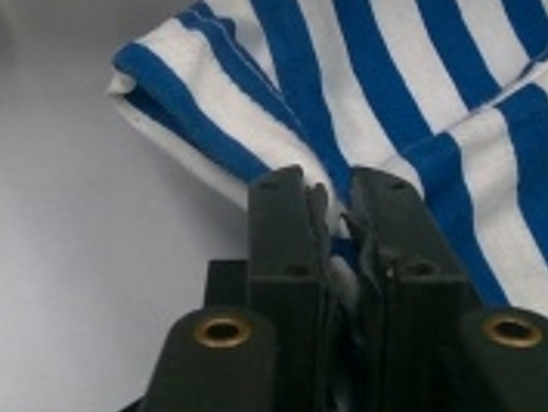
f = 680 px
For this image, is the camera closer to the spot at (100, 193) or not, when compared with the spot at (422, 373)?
no
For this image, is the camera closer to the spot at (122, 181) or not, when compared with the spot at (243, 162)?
no
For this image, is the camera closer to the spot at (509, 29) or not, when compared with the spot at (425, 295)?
no
